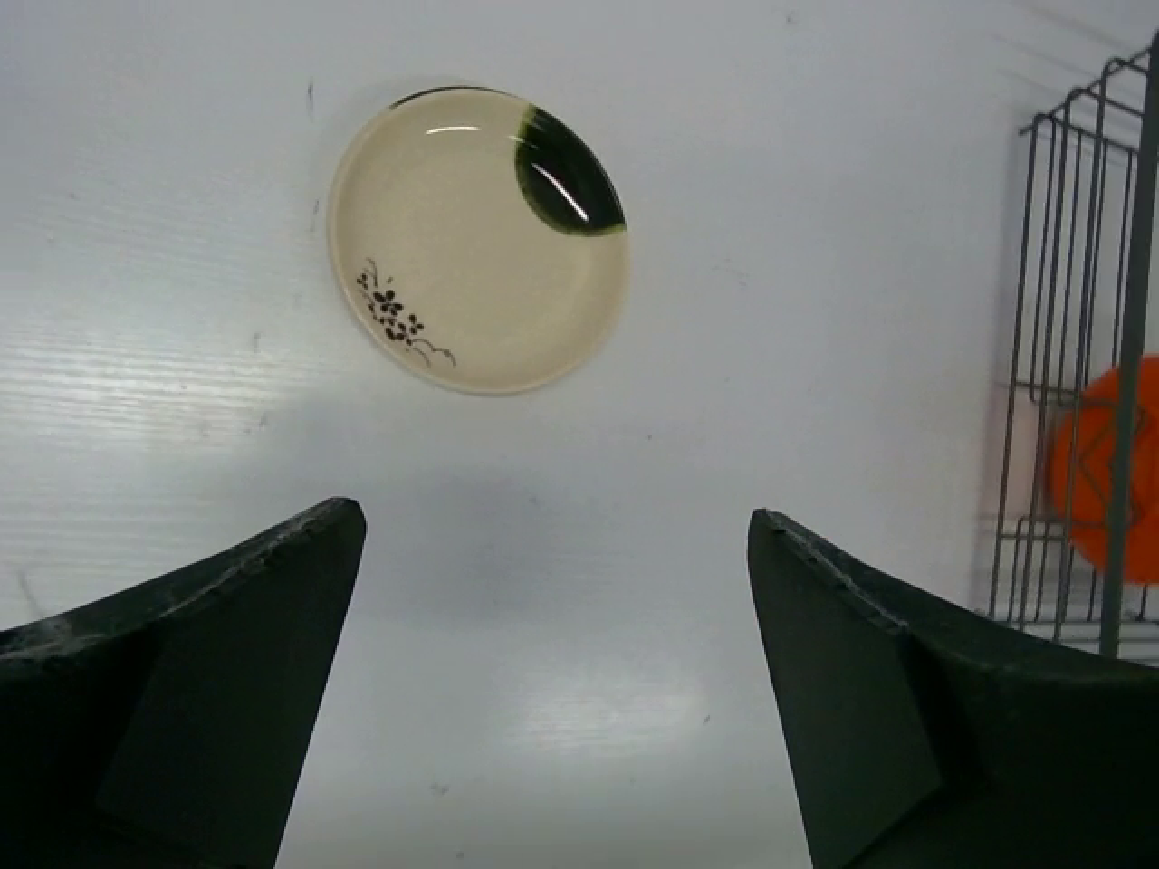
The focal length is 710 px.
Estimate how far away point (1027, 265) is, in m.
0.524
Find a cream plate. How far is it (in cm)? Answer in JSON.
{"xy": [480, 239], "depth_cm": 36.6}
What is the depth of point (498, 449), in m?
0.378
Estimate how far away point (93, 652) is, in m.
0.070
